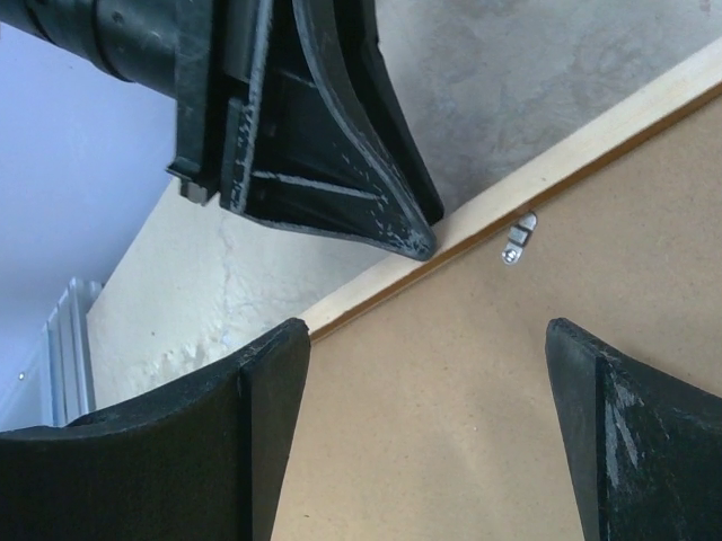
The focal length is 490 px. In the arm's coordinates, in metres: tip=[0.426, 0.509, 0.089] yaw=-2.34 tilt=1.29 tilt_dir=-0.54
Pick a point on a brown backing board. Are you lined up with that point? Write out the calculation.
Brown backing board: pixel (716, 253)
Spot straight below the gripper: (516, 353)
Gap right in the image: about 0.075 m
Gap up in the image: about 0.024 m
Image right, in the arm's axes = (cos(yaw), sin(yaw)) = (cos(-2.34), sin(-2.34)) = (-0.696, -0.718)
Image up, in the arm's axes = (-sin(yaw), cos(yaw)) = (0.718, -0.696)
Move = gap right * image right + gap up * image up = 0.075 * (-0.696, -0.718) + 0.024 * (0.718, -0.696) = (-0.035, -0.071) m
New position = tip + move = (0.426, 0.509) + (-0.035, -0.071) = (0.391, 0.438) m
Distance to move = sqrt((-0.035)^2 + (-0.071)^2) = 0.079 m
Lined up (within 0.02 m)? 0.079 >= 0.02, so no
